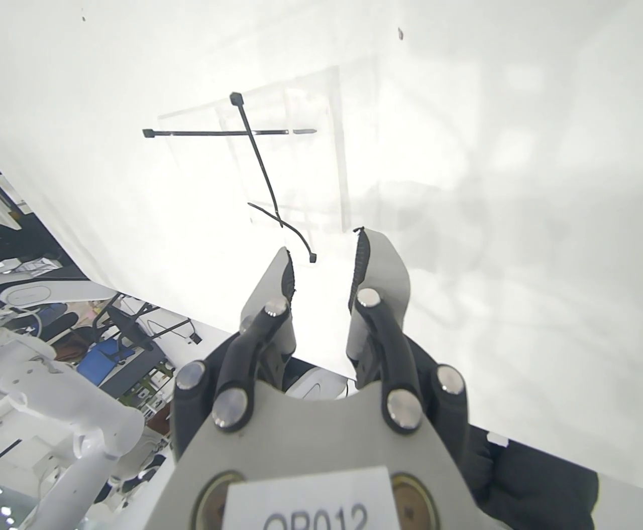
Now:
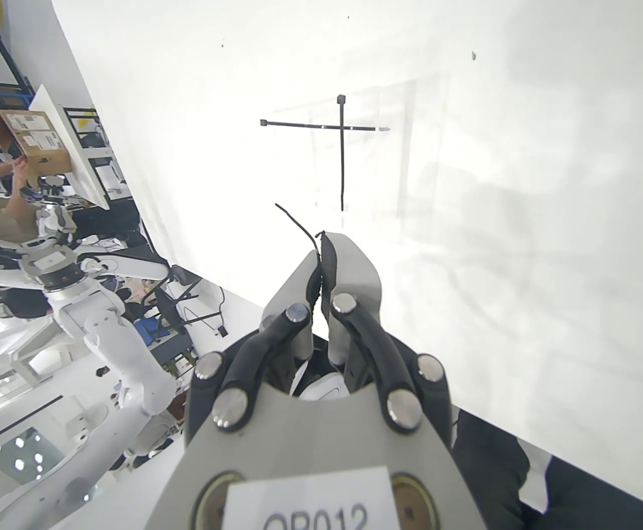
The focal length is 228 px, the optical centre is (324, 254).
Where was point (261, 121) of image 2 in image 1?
[145, 132]
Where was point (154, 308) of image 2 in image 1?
[112, 327]
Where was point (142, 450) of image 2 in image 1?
[130, 474]
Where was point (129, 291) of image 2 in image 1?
[75, 315]
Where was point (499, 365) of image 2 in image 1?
[464, 371]
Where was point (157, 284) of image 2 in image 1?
[108, 302]
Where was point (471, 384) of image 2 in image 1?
hidden
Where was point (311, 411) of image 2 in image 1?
on the gripper
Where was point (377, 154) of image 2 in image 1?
[307, 160]
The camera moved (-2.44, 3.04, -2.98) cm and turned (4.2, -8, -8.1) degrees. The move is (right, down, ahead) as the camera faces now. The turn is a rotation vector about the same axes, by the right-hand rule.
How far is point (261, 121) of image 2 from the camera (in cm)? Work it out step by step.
Match in image 1: (145, 132)
Lens distortion: small
Corrected for the turn = (145, 132) rotated by (-4.2, 8, 8.1) degrees = (212, 143)
Parallax in x = 212 - 261 = -49 px
Pixels from centre = 212 - 324 = -112 px
Depth = (focal length × move right - pixels from centre × move ahead) / parallax = (228 × (-2.44) - (-112) × (-2.98)) / (-49) = (-556.32 - 333.76) / (-49) = -890.08 / (-49) = 18.2 cm
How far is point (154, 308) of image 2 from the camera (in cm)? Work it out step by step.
Match in image 1: (112, 327)
Lens distortion: too large to triangulate
Depth ≈ 262.7 cm
